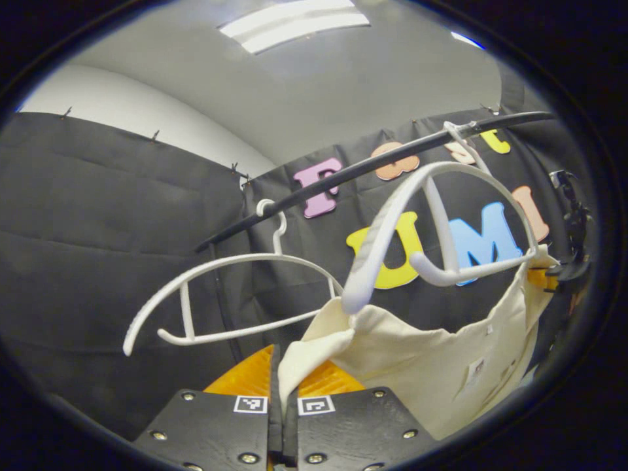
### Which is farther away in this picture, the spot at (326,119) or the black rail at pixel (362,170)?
The spot at (326,119).

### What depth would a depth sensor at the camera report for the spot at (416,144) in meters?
0.22 m.

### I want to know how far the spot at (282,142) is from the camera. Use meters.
2.39 m.

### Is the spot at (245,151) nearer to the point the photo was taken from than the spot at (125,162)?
No.

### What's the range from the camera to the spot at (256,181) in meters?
1.35 m.

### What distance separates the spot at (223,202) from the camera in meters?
1.10 m.

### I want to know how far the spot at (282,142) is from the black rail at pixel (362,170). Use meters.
2.51 m.

